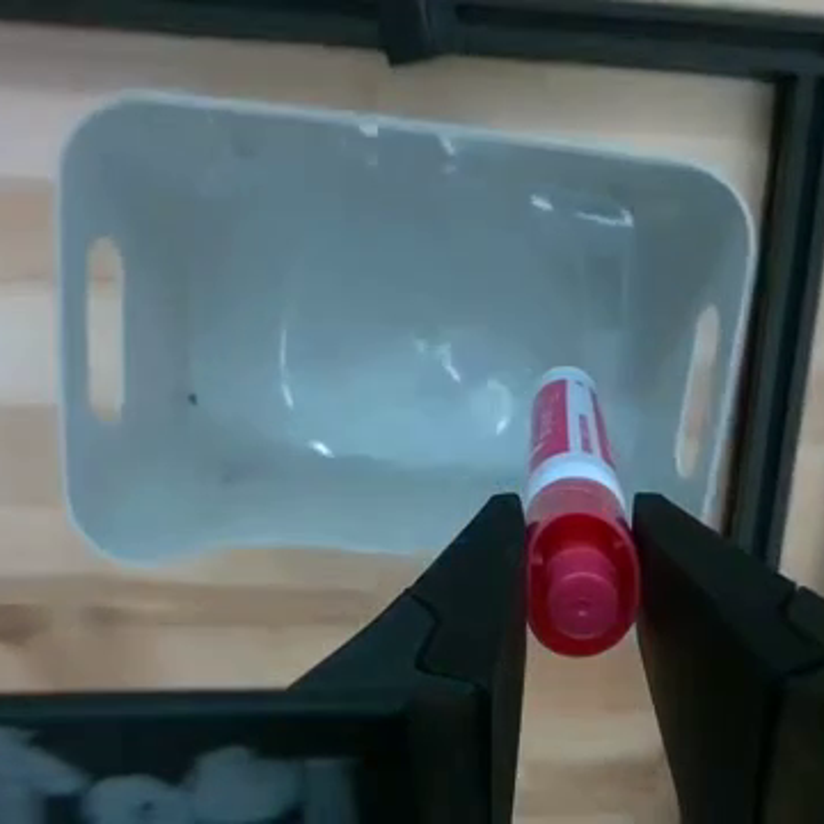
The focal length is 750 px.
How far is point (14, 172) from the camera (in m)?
0.276
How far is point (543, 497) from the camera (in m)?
0.108
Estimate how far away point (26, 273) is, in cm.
28.4
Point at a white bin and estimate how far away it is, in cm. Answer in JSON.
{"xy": [378, 262], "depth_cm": 29.0}
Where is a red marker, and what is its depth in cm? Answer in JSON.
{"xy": [582, 548], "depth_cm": 9.6}
